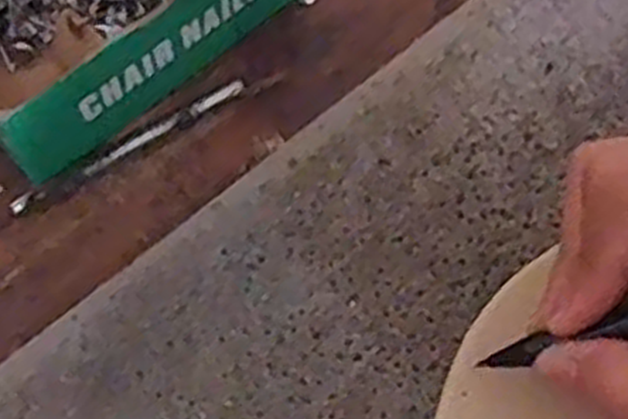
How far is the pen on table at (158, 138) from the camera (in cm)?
32.6
